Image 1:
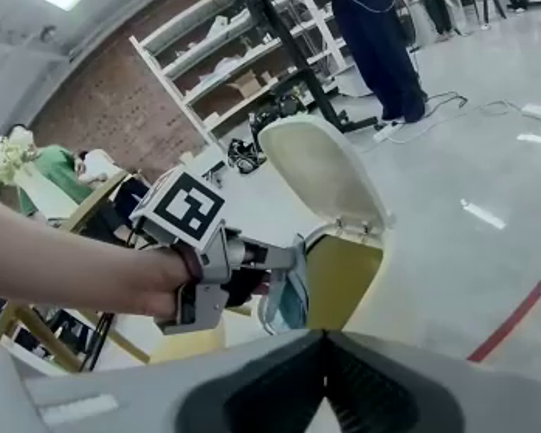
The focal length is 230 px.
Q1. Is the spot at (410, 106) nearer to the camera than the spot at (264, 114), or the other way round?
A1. spot at (410, 106)

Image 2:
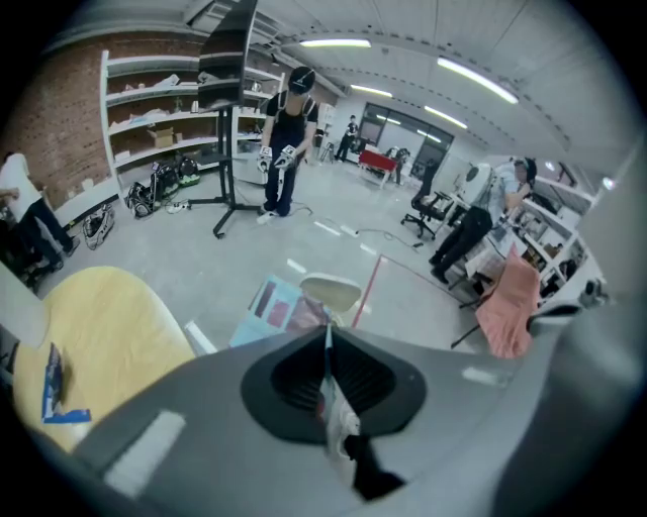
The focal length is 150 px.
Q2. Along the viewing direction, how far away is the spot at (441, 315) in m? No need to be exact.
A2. 1.2

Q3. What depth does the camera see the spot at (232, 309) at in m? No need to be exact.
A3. 0.8

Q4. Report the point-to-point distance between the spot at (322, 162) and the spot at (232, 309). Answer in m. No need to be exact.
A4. 4.7

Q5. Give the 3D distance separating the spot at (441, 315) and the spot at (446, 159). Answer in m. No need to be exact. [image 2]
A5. 5.8

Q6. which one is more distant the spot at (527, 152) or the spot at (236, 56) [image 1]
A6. spot at (236, 56)

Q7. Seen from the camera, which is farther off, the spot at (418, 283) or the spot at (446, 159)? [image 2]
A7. spot at (446, 159)

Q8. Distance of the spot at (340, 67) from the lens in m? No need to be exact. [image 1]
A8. 2.7

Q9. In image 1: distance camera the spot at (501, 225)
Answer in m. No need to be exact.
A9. 0.5

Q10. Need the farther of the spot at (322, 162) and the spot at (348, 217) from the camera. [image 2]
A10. spot at (322, 162)

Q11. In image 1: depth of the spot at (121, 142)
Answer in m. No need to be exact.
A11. 3.2

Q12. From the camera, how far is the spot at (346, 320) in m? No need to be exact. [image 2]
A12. 1.0

